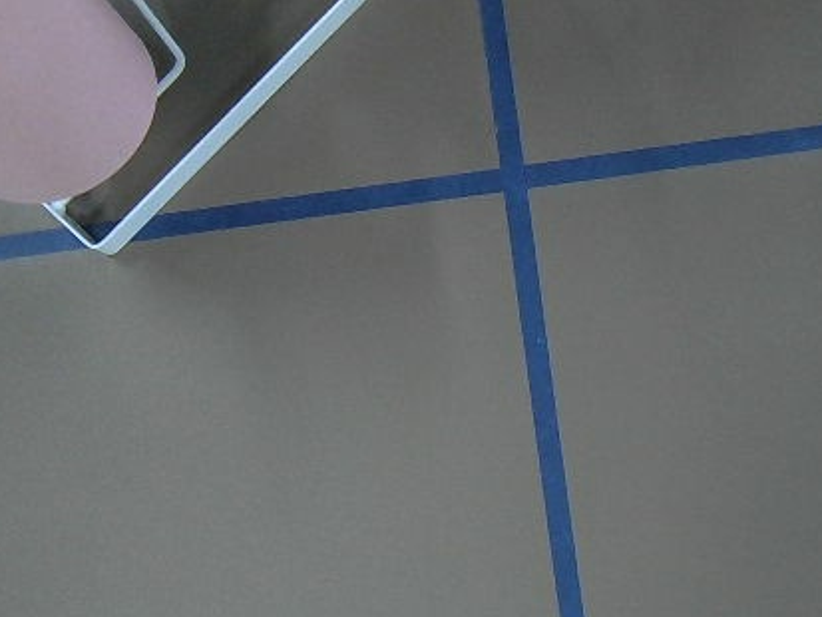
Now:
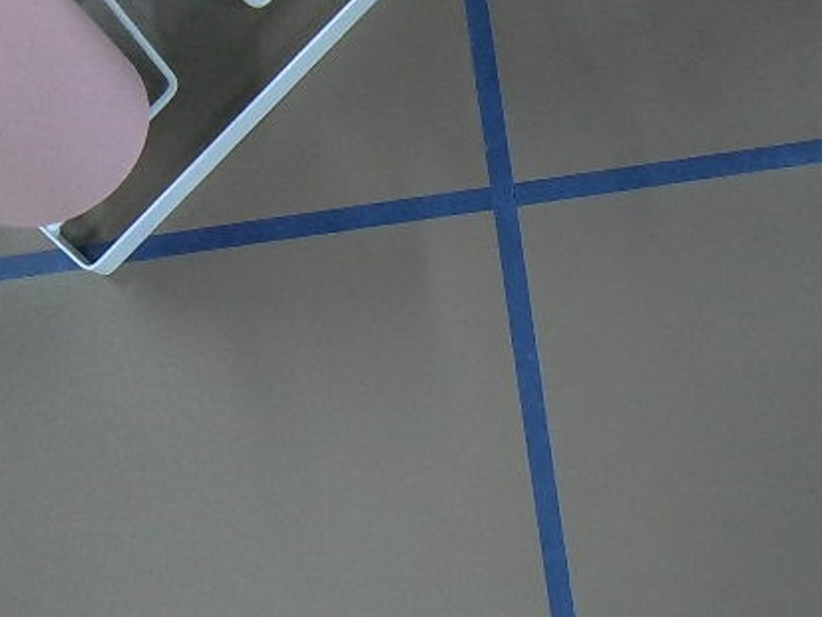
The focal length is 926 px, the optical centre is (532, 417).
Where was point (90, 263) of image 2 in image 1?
[95, 242]
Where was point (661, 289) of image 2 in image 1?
[673, 274]
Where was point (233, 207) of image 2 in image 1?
[241, 187]
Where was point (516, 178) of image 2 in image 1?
[527, 160]
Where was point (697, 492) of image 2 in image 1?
[707, 479]
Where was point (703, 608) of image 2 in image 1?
[711, 596]
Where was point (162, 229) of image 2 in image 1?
[168, 209]
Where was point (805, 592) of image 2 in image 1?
[814, 581]
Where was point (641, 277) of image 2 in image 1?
[653, 262]
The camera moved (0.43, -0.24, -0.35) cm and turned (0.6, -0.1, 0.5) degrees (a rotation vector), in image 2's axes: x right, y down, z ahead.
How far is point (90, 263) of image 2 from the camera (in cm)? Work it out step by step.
Match in image 1: (95, 242)
Lens distortion: small
Corrected for the turn = (95, 242) rotated by (-0.6, 0.1, -0.5) degrees = (96, 256)
Parallax in y = 256 − 263 = -7 px, too small to triangulate
Estimated depth ≈ 38.7 cm
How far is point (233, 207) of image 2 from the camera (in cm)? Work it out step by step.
Match in image 1: (241, 187)
Lens distortion: small
Corrected for the turn = (241, 187) rotated by (-0.6, 0.1, -0.5) degrees = (242, 200)
Parallax in x = 242 − 233 = 9 px, too small to triangulate
Estimated depth ≈ 39.1 cm
